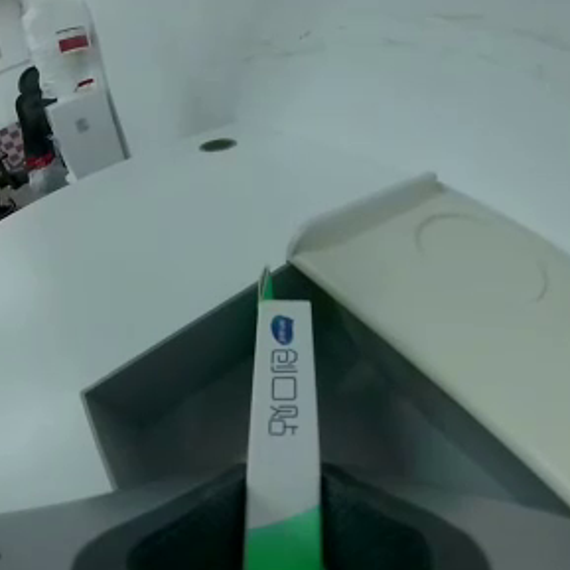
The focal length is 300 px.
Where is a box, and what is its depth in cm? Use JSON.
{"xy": [281, 472], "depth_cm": 9.4}
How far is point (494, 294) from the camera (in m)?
0.12
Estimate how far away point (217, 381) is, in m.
0.17
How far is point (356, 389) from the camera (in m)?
0.17
